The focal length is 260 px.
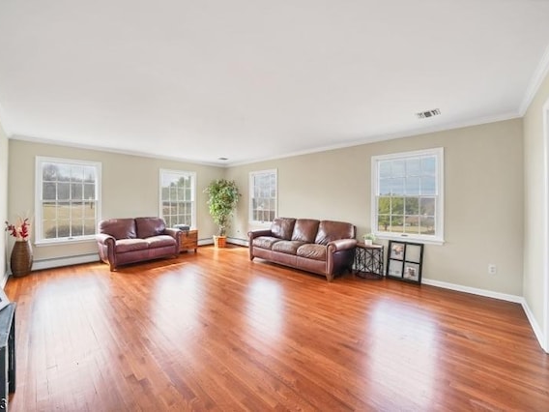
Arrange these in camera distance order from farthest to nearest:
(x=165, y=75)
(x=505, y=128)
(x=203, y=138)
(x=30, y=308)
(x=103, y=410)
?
(x=203, y=138)
(x=505, y=128)
(x=30, y=308)
(x=165, y=75)
(x=103, y=410)

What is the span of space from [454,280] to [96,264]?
21.2 feet

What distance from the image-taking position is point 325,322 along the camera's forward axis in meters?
2.85

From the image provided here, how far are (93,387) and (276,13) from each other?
2.82 meters

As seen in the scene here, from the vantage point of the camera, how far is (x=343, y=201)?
5.25m

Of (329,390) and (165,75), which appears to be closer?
(329,390)

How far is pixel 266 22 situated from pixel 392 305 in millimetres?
3378

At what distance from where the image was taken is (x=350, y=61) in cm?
222

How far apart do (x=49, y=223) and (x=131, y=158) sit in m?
2.08

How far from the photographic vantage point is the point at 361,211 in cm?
500

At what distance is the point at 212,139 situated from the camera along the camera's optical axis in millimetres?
4829

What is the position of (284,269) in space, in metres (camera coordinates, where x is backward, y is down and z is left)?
(-5.07, 1.24, -0.19)

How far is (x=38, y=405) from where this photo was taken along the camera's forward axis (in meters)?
1.59

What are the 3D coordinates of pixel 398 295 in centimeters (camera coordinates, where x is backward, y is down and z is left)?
(-374, 126, -175)

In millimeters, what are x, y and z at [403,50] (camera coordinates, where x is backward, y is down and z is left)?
(-2080, -1219, -1010)

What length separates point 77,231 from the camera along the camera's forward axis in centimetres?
521

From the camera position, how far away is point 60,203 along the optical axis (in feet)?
16.4

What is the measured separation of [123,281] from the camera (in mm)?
4083

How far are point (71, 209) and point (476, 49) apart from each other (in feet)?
21.7

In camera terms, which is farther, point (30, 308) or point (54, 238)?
point (54, 238)

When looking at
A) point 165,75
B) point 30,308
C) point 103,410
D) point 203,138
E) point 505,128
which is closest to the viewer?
point 103,410

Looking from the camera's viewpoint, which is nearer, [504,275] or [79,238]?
[504,275]

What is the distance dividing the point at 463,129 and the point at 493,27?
243 cm
